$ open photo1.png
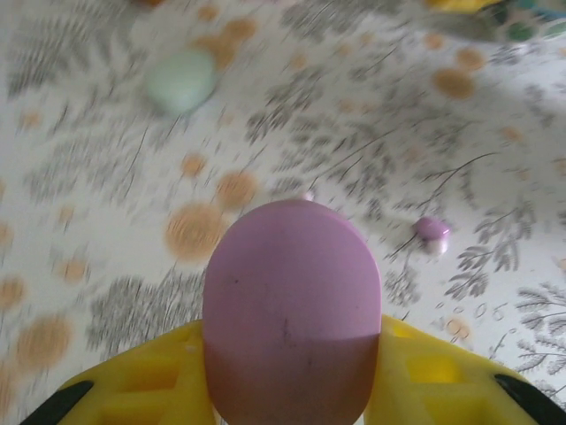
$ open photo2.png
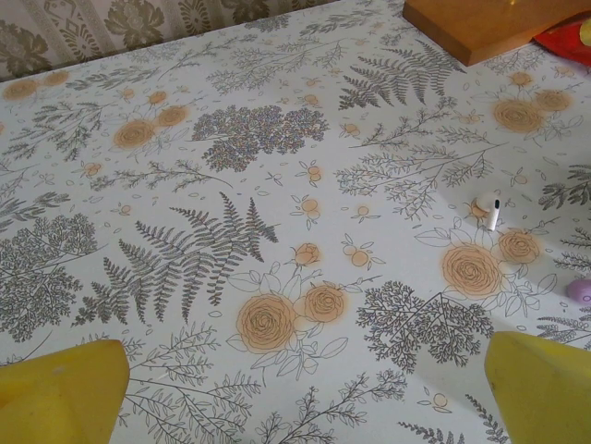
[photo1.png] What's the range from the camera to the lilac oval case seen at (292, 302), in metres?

Depth: 0.069 m.

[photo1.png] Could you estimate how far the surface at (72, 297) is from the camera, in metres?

About 0.208 m.

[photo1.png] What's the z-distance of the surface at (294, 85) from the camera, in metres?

It's 0.296 m away.

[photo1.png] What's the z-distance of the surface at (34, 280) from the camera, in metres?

About 0.211 m from the camera.

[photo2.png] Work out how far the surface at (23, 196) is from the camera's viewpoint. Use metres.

0.324 m from the camera.

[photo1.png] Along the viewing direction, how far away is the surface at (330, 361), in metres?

The depth is 0.070 m.

